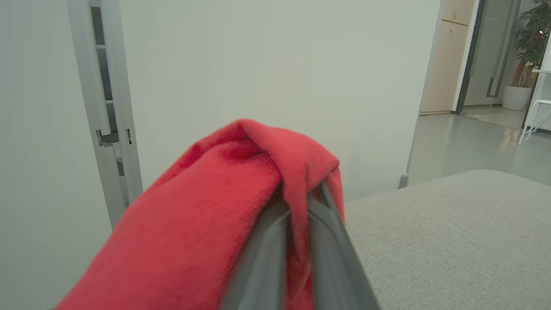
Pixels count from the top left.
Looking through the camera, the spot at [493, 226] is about 481 mm away.
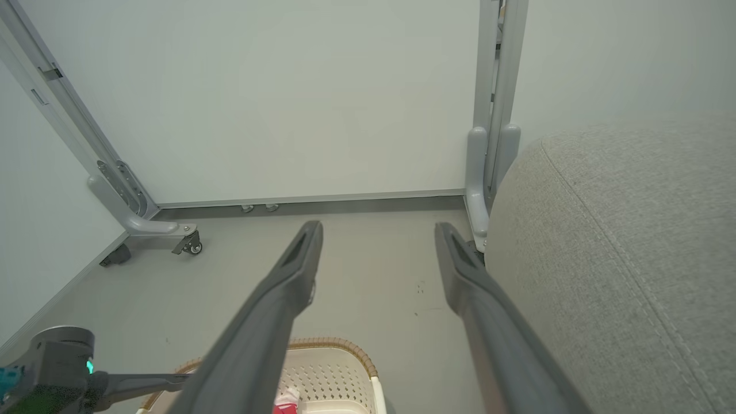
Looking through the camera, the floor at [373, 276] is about 626 mm away.
